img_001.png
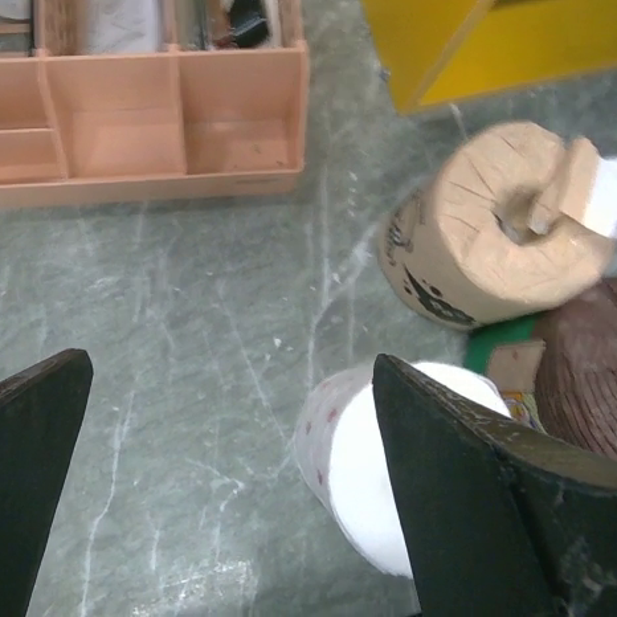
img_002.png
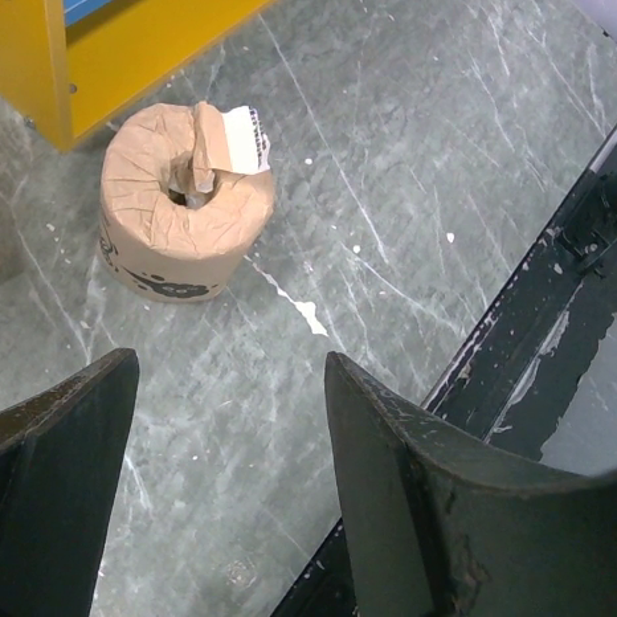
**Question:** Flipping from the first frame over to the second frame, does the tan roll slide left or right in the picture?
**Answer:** left

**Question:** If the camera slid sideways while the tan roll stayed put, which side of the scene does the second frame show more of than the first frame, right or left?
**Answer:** right

